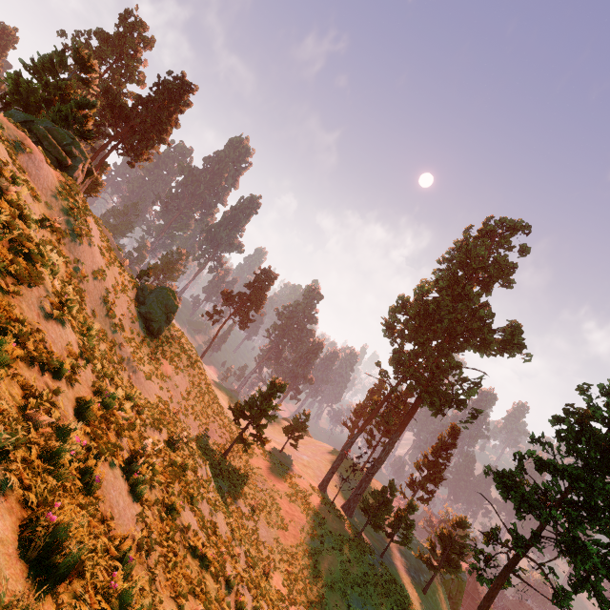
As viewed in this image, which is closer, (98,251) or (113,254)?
(98,251)

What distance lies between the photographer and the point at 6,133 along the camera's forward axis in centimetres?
1234

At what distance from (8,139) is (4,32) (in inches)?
3527

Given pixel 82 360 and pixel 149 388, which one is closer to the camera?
pixel 82 360

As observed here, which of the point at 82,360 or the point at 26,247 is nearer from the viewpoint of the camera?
the point at 26,247

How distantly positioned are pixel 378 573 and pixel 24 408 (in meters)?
33.0

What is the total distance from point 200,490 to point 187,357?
18831mm

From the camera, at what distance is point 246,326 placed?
198ft

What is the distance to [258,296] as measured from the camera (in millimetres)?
61281

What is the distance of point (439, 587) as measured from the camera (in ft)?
120

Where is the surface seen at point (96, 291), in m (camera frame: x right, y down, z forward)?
(-11.26, -0.75, 16.48)

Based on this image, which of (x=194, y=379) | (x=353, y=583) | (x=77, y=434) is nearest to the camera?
(x=77, y=434)

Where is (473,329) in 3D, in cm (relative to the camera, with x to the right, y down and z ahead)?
(1894, 274, 3434)

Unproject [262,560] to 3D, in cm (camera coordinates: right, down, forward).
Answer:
(-276, 1668, 1988)

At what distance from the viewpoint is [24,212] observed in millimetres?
6586

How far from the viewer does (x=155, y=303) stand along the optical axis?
24609 millimetres

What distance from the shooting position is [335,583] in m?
22.7

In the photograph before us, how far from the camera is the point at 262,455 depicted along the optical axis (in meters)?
33.1

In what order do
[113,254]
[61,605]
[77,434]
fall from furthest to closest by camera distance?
[113,254] > [77,434] > [61,605]

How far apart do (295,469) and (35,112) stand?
1624 inches

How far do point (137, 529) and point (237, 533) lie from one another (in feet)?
30.7

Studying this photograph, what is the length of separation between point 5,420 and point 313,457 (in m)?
49.8

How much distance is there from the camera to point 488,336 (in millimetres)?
31438
